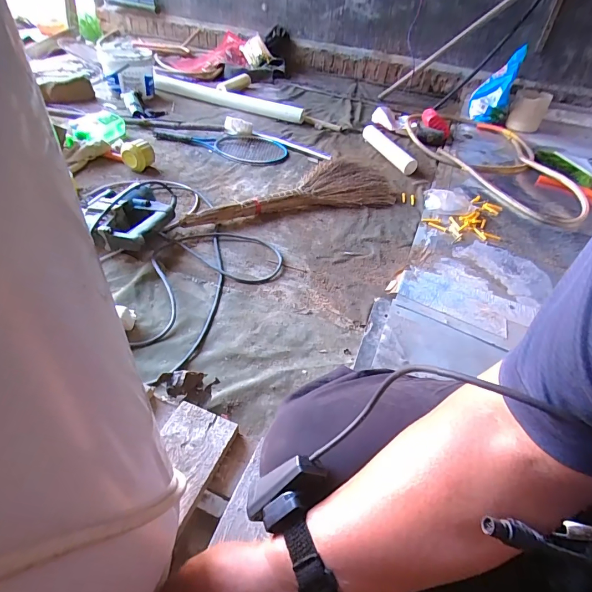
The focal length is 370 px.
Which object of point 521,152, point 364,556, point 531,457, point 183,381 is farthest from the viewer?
point 521,152

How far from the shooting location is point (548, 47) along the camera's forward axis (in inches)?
66.56

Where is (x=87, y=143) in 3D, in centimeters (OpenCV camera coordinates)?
(-67.5, -49.3, 119.2)

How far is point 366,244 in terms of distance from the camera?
41.29 inches

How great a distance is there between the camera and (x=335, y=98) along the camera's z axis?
187.9 centimetres

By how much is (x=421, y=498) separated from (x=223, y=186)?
1121 millimetres

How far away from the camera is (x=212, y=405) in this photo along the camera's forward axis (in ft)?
2.093

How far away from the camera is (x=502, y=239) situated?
43.72 inches

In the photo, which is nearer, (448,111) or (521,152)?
(521,152)

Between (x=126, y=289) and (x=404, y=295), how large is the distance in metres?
0.627

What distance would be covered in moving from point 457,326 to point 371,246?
33.5 centimetres

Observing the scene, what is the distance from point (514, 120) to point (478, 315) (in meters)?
1.336

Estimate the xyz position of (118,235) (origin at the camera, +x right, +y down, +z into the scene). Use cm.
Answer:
(-40.8, -13.8, 84.4)

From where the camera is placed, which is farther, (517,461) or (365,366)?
(365,366)

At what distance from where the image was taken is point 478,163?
147.9 centimetres

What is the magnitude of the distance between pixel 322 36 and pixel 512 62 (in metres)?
1.001

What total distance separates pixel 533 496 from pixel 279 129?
1643 millimetres

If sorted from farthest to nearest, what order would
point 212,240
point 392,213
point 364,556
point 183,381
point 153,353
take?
1. point 392,213
2. point 212,240
3. point 153,353
4. point 183,381
5. point 364,556

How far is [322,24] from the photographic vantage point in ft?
6.793

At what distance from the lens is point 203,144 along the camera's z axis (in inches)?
54.25

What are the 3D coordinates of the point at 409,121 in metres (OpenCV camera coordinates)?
(0.493, -0.759, 1.600)

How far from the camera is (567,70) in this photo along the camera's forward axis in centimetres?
175.9

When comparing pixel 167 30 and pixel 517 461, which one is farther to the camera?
pixel 167 30
